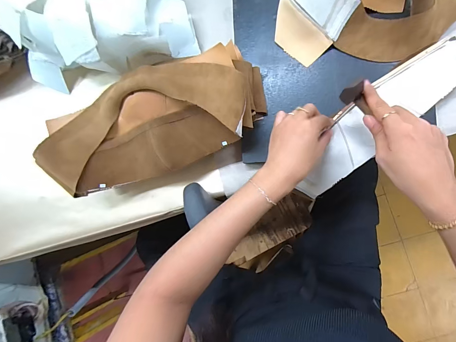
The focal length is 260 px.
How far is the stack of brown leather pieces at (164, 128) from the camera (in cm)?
40.3
